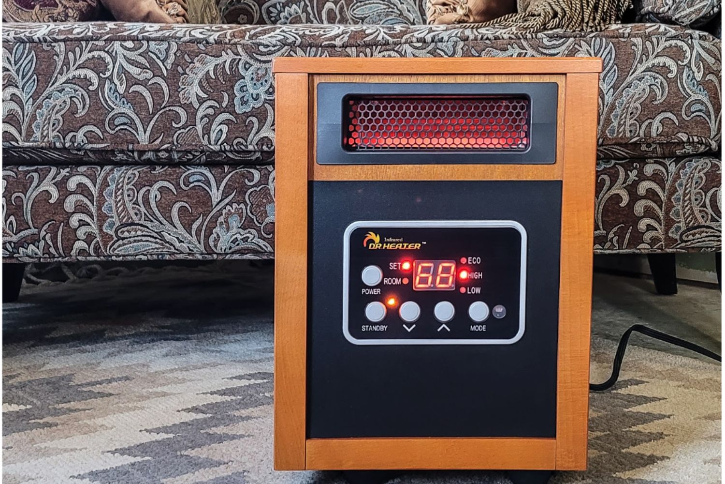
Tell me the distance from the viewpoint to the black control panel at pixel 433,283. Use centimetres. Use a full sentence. The camera is separated from the black control panel at pixel 433,283 by 98.5 cm.
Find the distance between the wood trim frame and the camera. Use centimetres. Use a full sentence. In this image, the depth of the wood trim frame is roughly 97.3 cm.
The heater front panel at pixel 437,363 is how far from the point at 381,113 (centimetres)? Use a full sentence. The Euclidean distance from the point at 381,113 to the heater front panel at pixel 437,363 measures 24.5 cm.
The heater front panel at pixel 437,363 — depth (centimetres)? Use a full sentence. In this image, the depth of the heater front panel at pixel 437,363 is roughly 98.5 cm.
